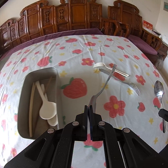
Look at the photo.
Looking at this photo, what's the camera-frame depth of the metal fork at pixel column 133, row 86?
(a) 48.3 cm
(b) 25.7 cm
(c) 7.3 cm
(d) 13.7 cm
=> b
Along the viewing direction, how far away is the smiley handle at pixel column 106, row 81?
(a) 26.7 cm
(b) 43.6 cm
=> a
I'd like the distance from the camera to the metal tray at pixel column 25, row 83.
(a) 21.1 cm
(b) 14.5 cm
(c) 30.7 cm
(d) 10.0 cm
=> a
